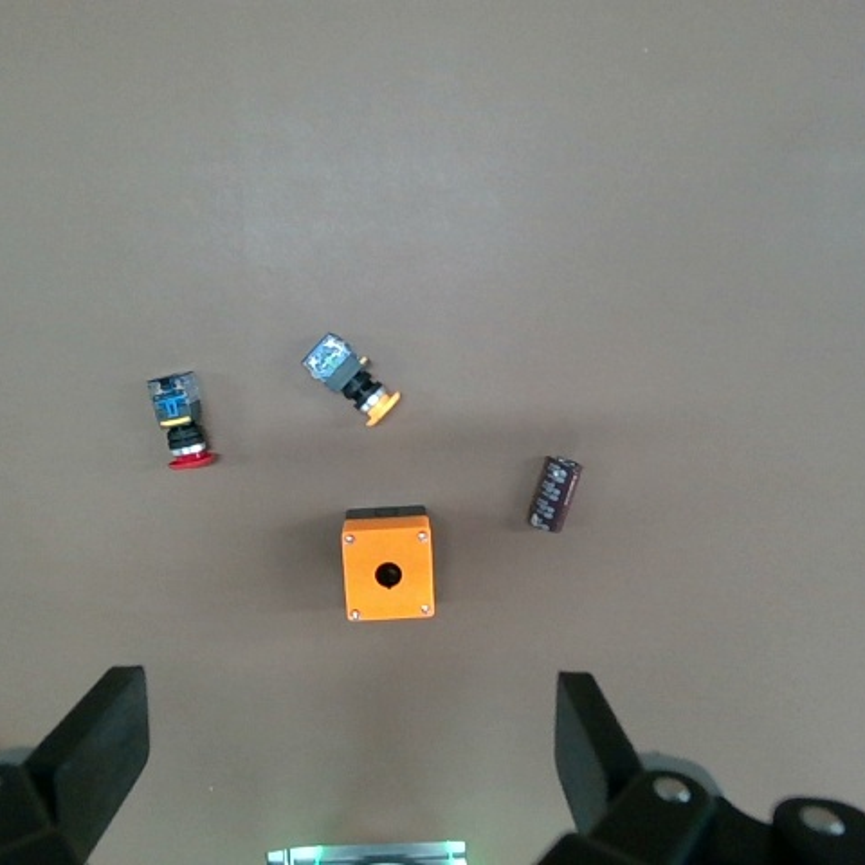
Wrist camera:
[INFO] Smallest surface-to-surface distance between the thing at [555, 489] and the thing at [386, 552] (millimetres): 88 millimeters
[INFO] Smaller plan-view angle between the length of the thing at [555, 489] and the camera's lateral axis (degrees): 72°
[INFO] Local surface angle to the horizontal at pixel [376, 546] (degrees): 6°
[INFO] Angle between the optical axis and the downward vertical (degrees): 12°
